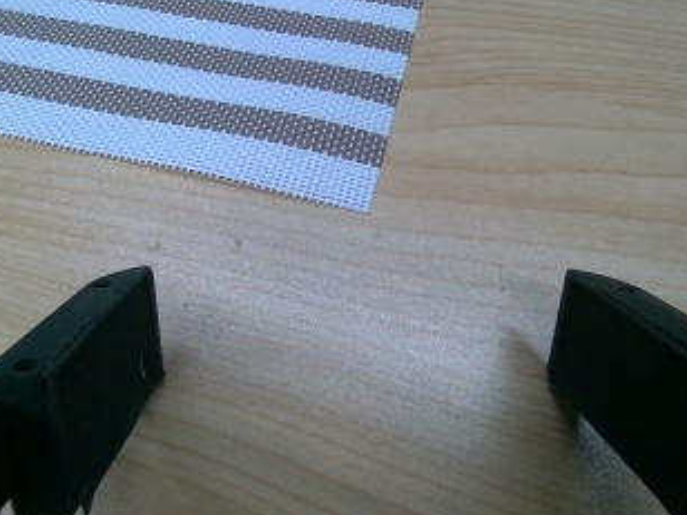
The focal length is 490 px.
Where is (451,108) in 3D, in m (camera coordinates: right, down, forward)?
(0.030, -0.042, 0.140)

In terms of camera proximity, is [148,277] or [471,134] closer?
[148,277]

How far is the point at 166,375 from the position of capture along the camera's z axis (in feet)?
0.322

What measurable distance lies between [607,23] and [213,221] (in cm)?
14.2

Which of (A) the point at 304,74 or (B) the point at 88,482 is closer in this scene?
(B) the point at 88,482

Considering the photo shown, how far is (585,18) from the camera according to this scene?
16.2cm

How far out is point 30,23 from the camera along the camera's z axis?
0.148 metres

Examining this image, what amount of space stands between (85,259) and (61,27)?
88 mm

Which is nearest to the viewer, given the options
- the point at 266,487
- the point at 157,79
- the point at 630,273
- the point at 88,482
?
the point at 88,482

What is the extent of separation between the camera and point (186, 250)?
0.369 feet

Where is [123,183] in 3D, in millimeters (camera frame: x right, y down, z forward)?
(-56, -19, 121)

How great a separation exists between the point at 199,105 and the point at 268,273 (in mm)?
57

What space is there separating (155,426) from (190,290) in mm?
30

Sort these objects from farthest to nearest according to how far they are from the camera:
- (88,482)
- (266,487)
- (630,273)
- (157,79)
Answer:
(157,79) → (630,273) → (266,487) → (88,482)

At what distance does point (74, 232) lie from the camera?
113 millimetres

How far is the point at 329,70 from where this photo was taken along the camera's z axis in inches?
5.66

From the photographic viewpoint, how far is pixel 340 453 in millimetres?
93

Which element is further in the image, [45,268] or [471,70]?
[471,70]

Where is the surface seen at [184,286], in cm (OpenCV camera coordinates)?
(-3.6, 0.7, 10.8)

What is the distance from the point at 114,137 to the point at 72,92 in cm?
2.3

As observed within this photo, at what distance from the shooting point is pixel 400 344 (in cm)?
10.5

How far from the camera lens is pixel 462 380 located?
0.102 meters

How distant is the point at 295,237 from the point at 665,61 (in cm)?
12.9
